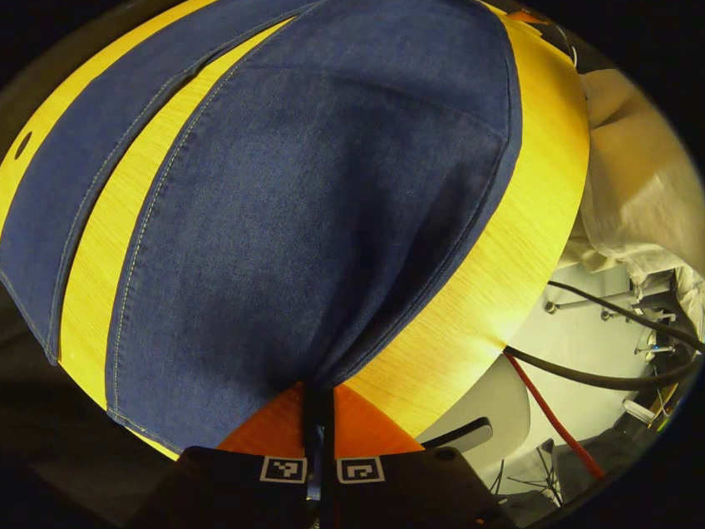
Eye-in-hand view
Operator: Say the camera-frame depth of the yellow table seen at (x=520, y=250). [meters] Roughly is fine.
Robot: 0.13 m
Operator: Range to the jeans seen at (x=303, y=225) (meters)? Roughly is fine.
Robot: 0.12 m
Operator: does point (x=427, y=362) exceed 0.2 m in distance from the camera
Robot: nope
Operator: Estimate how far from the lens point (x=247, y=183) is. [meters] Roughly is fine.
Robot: 0.12 m
